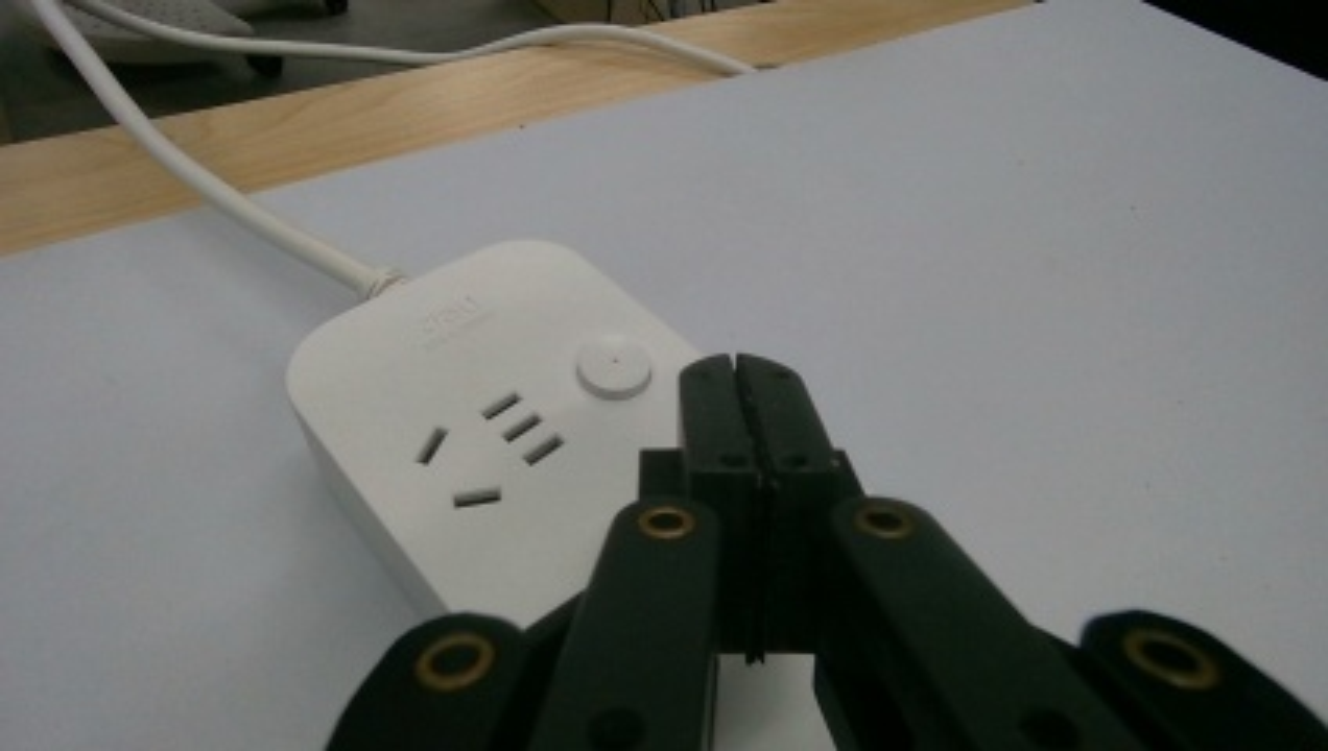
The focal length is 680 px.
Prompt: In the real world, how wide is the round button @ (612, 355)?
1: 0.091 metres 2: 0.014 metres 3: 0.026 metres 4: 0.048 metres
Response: 2: 0.014 metres

